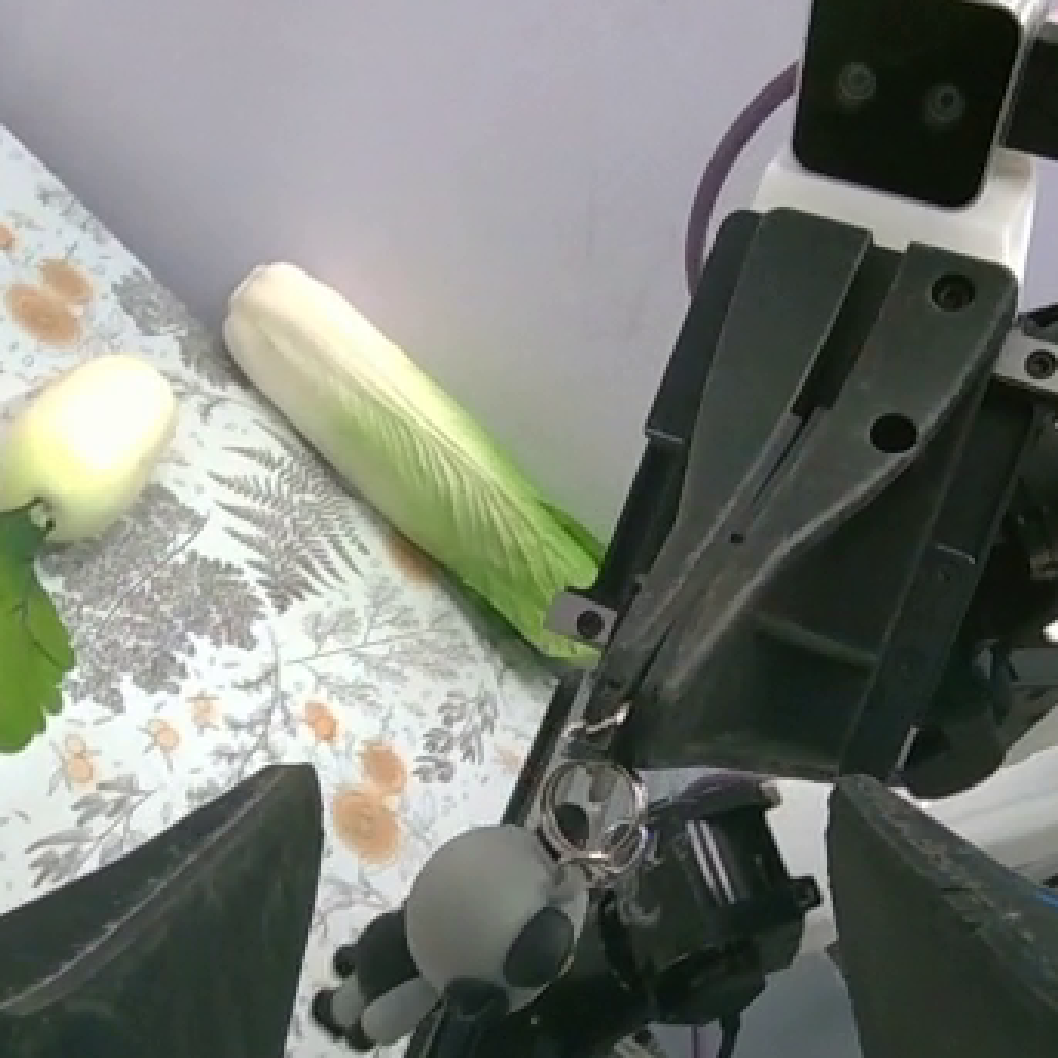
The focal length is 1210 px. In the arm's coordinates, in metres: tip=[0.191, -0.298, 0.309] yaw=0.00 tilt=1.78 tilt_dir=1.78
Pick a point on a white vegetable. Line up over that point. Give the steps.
White vegetable: at (81, 454)
Going straight down, the gripper lands at: (467, 878)
Offset right in the picture ~ -0.072 m
Offset up in the picture ~ 0.340 m
Picture right, in the arm's axes = (cos(yaw), sin(yaw)) = (cos(0.00), sin(0.00)) = (1.000, 0.000)
Picture up, in the arm's axes = (-sin(yaw), cos(yaw)) = (0.000, 1.000)
Move = offset right * picture right + offset up * picture up = -0.072 * (1.000, 0.000) + 0.340 * (0.000, 1.000) = (-0.072, 0.340) m
Goal = tip + move = (0.191, -0.298) + (-0.072, 0.340) = (0.119, 0.042) m
Length of the move = sqrt((-0.072)**2 + 0.340**2) = 0.348 m
Lined up already (within 0.02 m)? 0.348 >= 0.02, so no
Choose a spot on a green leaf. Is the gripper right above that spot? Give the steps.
Green leaf: at (10, 655)
Going straight down, the gripper lands at: (467, 878)
Offset right in the picture ~ -0.047 m
Offset up in the picture ~ 0.263 m
Picture right, in the arm's axes = (cos(yaw), sin(yaw)) = (cos(0.00), sin(0.00)) = (1.000, 0.000)
Picture up, in the arm's axes = (-sin(yaw), cos(yaw)) = (0.000, 1.000)
Move = offset right * picture right + offset up * picture up = -0.047 * (1.000, 0.000) + 0.263 * (0.000, 1.000) = (-0.047, 0.263) m
Goal = tip + move = (0.191, -0.298) + (-0.047, 0.263) = (0.144, -0.035) m
Length of the move = sqrt((-0.047)**2 + 0.263**2) = 0.267 m
Lined up (within 0.02 m)? 0.267 >= 0.02, so no
